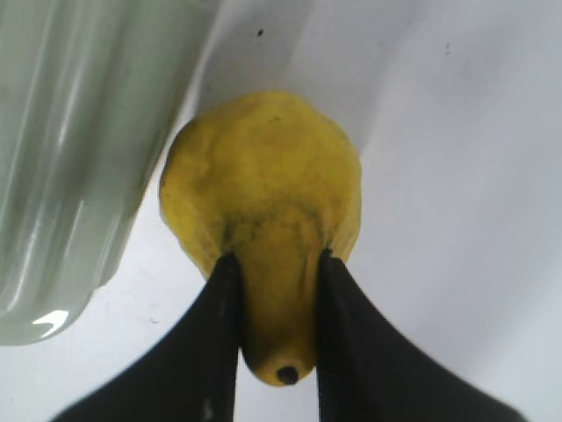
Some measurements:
The Euclidean distance from the lunch box located at column 69, row 159 to pixel column 371, row 127 measures 12 cm.
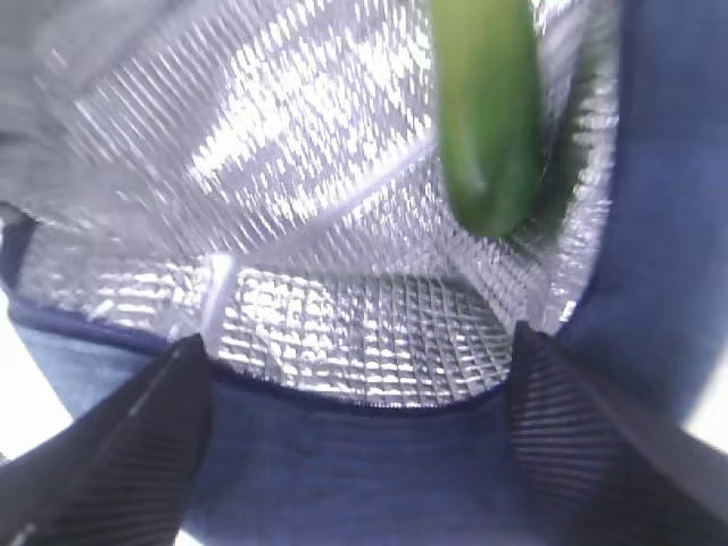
The Euclidean distance from pixel column 691, row 519 to pixel column 170, row 512 measures 8 cm.
